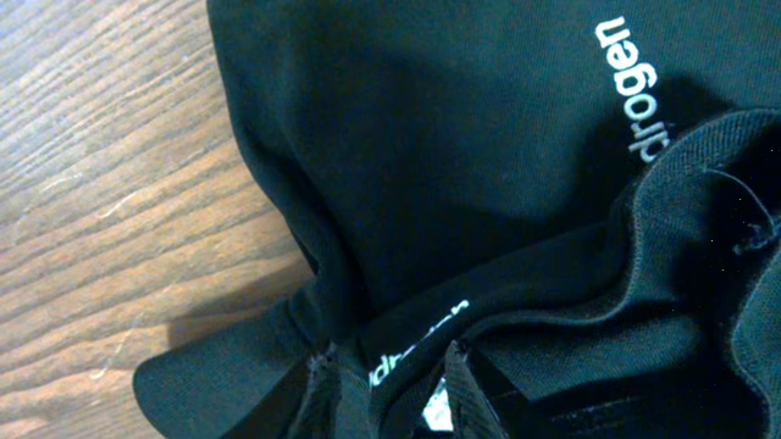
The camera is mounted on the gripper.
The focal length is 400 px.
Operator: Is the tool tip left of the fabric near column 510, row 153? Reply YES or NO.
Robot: YES
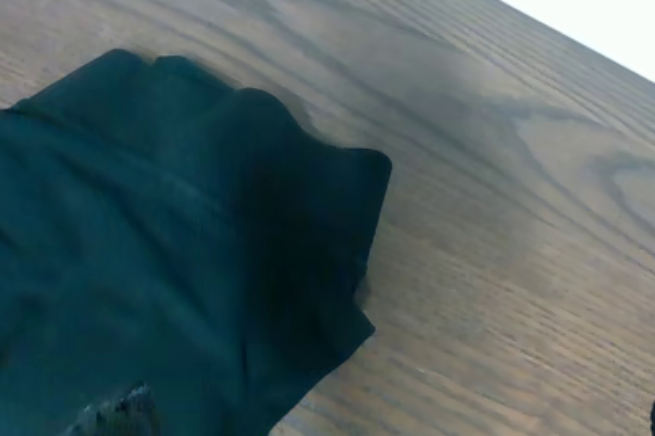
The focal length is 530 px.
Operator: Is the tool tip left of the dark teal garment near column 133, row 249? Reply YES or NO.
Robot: NO
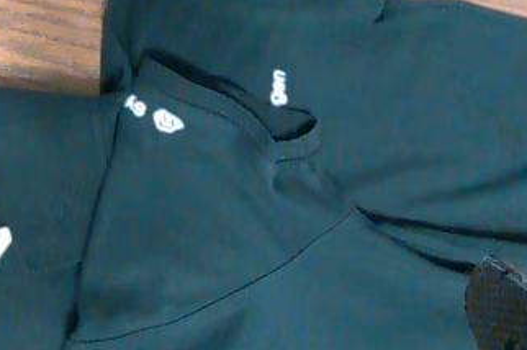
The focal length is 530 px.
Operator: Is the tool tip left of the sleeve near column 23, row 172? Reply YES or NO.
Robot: NO
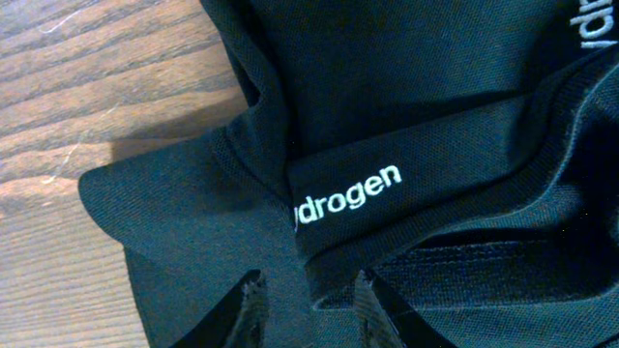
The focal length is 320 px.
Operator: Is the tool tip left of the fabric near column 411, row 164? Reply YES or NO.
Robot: YES
